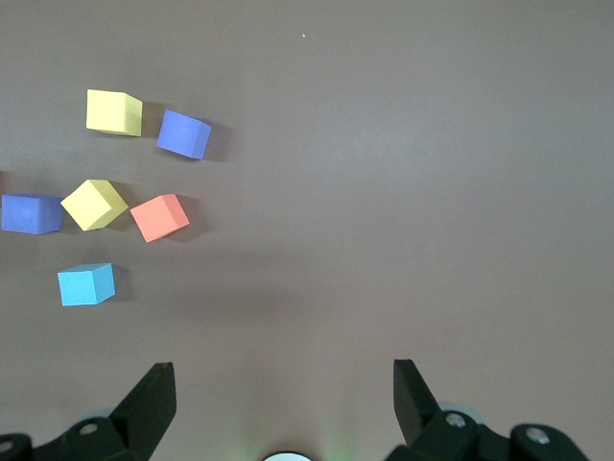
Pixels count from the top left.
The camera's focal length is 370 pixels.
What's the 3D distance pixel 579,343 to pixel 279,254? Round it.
About 59 centimeters, straight-line.
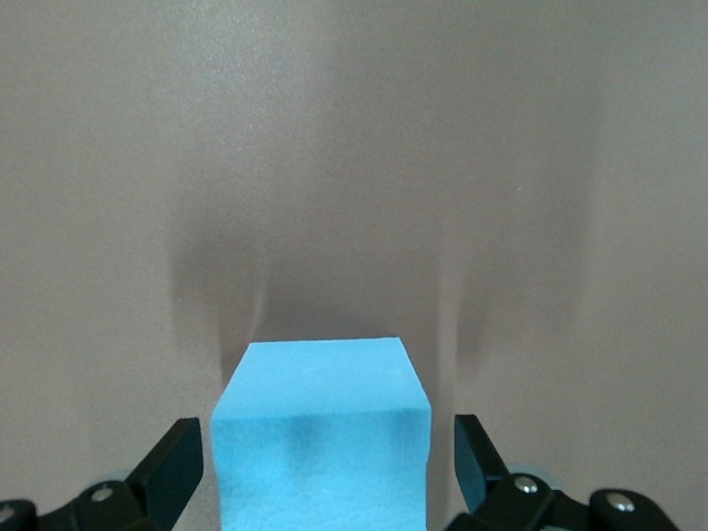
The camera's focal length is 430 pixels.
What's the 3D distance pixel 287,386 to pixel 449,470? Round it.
About 10 centimeters, straight-line.
